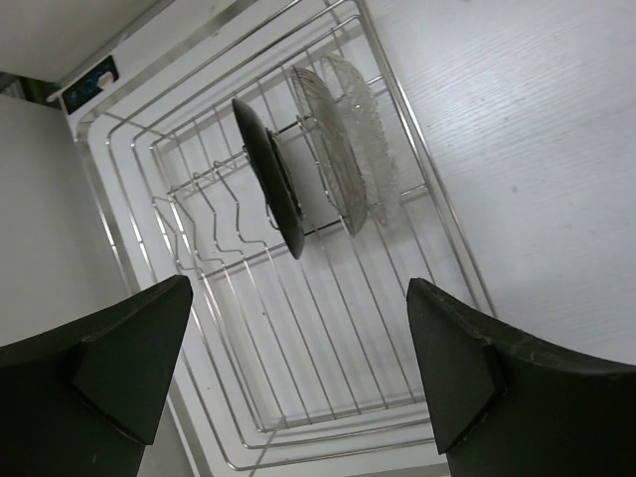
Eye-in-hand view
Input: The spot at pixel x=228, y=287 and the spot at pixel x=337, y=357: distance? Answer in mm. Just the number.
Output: 154
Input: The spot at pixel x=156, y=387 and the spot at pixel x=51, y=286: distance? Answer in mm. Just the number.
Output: 463
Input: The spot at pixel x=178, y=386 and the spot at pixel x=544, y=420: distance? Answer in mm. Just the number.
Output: 536
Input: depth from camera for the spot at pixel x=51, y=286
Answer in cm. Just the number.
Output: 48.8
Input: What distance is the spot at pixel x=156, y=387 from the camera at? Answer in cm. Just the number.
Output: 11.9
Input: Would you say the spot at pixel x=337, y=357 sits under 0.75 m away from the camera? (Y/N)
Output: Y
